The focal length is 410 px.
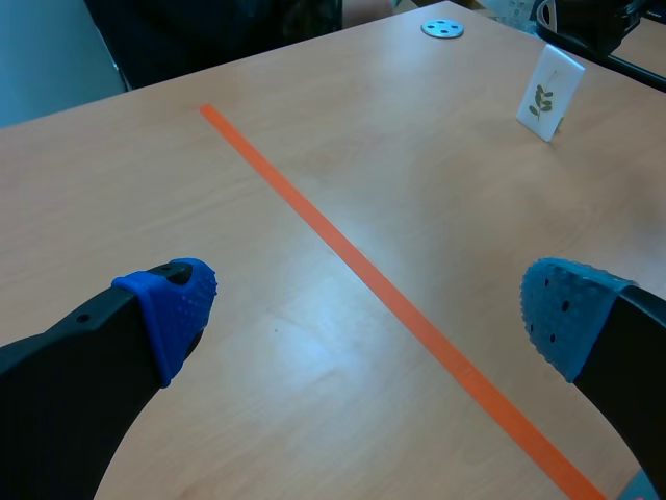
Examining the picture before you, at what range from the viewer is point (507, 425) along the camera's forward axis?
0.951 feet

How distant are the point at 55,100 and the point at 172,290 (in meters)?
0.969

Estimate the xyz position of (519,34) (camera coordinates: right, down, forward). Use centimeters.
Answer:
(29.9, -36.4, 66.1)

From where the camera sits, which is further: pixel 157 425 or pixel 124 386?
pixel 157 425

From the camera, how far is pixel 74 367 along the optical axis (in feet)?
0.227

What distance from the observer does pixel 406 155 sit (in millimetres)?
468

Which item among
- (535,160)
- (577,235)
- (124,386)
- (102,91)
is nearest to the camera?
(124,386)

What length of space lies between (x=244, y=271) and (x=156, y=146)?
21.4 cm

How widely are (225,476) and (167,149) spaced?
354 millimetres

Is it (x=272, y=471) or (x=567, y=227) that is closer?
(x=272, y=471)

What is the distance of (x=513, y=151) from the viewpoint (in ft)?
1.569

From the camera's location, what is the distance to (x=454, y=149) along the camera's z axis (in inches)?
18.78

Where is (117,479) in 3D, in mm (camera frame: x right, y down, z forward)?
(-143, 145, 264)

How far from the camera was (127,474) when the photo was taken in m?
0.265

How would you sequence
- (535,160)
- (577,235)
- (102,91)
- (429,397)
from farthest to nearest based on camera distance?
(102,91) → (535,160) → (577,235) → (429,397)

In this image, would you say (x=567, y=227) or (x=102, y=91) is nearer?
(x=567, y=227)

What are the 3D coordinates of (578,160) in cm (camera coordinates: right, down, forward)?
(28.0, -11.2, 47.0)

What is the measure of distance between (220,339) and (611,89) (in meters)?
0.614

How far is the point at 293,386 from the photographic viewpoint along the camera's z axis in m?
0.304

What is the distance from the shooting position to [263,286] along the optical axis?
35.7 centimetres

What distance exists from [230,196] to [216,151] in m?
0.076

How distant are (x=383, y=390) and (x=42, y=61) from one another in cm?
90.0

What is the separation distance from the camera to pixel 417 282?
0.363 m
